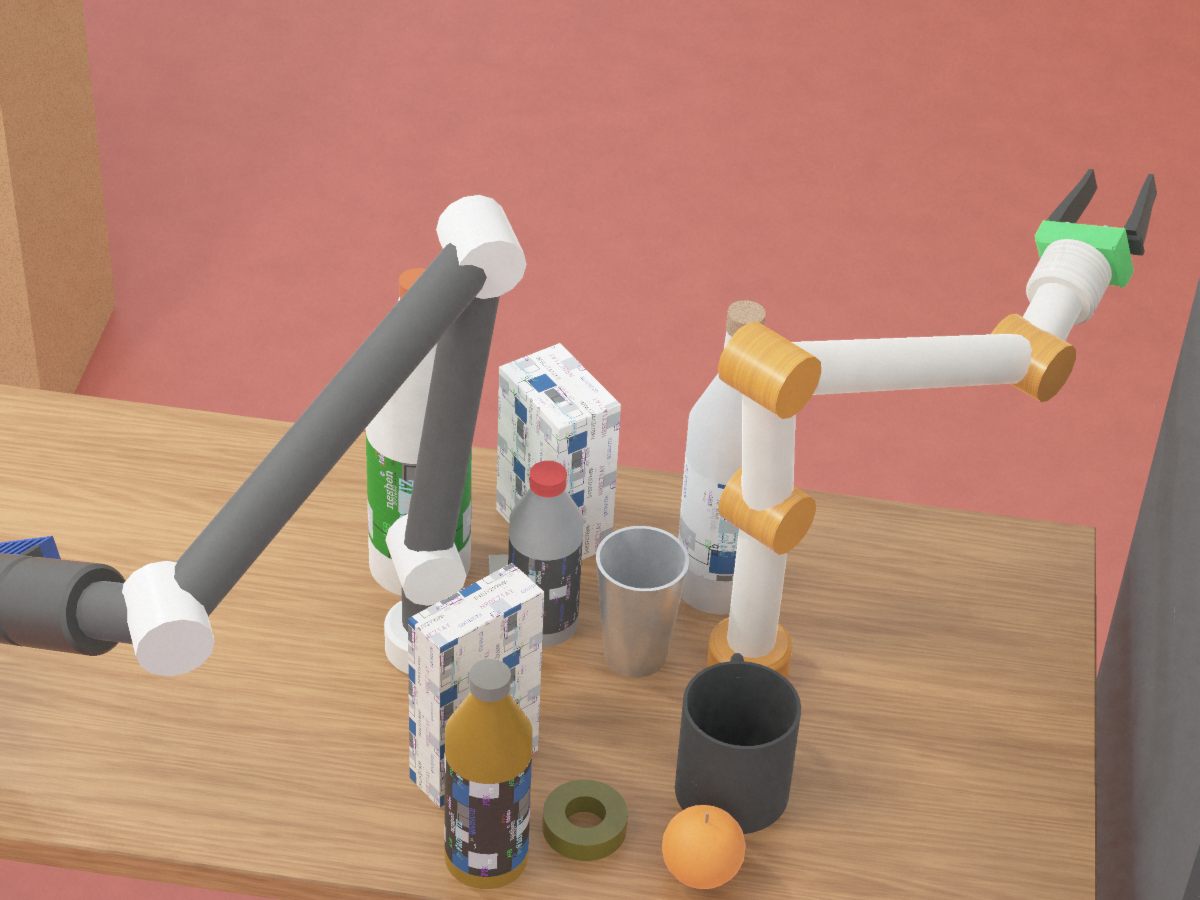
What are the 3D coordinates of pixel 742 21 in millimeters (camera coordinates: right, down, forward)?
(248, -747, 4367)

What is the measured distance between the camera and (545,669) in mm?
2090

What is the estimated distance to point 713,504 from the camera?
2.064 m

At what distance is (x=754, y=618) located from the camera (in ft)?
6.665

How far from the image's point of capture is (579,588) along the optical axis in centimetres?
209.7

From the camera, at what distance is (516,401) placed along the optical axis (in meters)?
2.116

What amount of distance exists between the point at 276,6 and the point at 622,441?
125.3 centimetres

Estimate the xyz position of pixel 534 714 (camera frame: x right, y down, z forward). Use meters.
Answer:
(-0.052, 0.210, 1.989)

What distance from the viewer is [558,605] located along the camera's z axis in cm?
208.0

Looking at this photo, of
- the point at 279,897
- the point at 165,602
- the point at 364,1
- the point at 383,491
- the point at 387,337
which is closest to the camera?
the point at 165,602

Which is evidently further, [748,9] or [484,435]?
[748,9]

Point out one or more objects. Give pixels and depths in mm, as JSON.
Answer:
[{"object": "bottle", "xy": [550, 547], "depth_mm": 2032}]

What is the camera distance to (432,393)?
1910mm

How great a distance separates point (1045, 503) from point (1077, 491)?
5.5cm

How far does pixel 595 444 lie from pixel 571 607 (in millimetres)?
138

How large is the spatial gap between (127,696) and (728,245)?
199.6 cm

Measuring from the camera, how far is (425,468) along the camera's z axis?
6.397 ft
